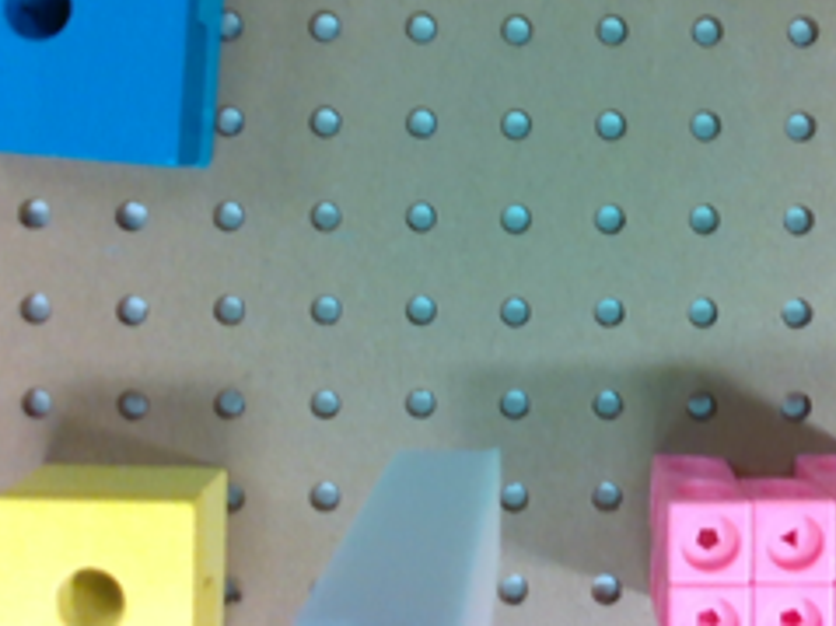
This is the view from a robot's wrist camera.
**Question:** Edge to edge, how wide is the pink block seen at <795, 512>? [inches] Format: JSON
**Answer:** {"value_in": 0.7}

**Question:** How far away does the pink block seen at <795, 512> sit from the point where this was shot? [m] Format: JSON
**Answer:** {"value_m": 0.253}

